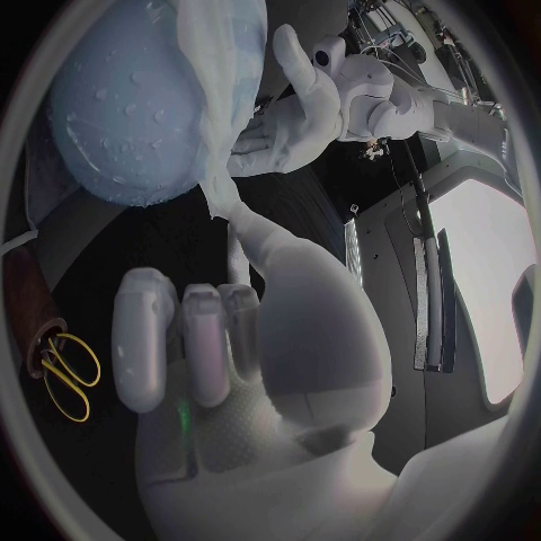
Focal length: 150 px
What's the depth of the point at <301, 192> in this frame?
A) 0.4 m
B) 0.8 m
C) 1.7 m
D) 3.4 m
C
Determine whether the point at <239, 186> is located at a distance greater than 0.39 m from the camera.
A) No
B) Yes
B
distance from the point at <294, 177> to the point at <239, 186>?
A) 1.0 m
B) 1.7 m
A
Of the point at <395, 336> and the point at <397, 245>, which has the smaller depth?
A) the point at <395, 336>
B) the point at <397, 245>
A
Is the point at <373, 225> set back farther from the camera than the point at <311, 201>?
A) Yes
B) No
A
